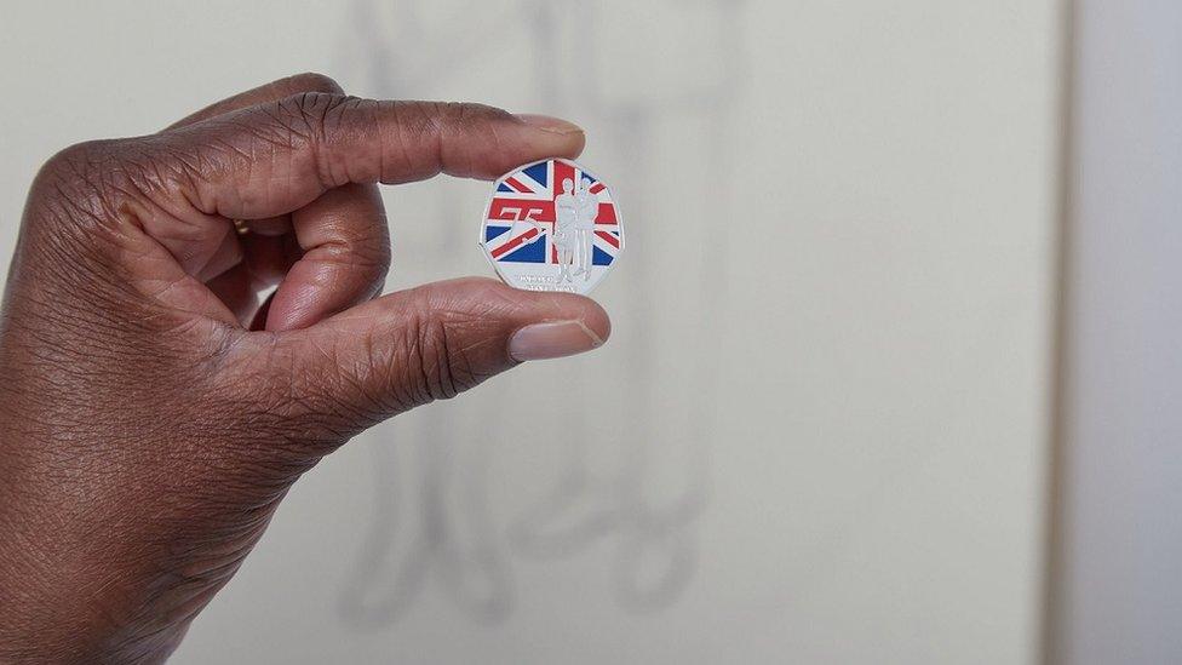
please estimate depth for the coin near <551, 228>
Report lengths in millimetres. around 298 millimetres
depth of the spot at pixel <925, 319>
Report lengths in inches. around 15.5 inches
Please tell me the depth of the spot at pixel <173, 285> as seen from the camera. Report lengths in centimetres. around 27.9 centimetres
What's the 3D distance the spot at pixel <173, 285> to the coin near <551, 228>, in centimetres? around 7.1 centimetres
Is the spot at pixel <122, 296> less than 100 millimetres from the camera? nope
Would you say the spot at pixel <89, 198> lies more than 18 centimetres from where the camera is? yep
